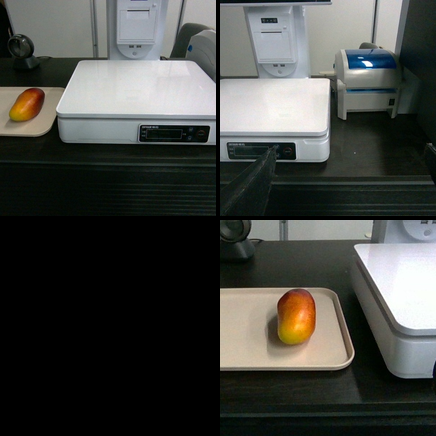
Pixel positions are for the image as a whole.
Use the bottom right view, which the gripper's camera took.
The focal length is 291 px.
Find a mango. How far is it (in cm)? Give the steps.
Position in the image: (297, 316)
Opposite edges: (277, 316), (316, 316)
Apparent size = 316 - 277 = 39 px
Physical size ≈ 5.7 cm
Distance from the camera = focal length * physical size / apparent size = 291 * 5.7 / 39 = 42.5 cm
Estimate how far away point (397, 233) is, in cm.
63.4
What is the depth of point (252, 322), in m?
0.493
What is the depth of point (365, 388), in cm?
37.1
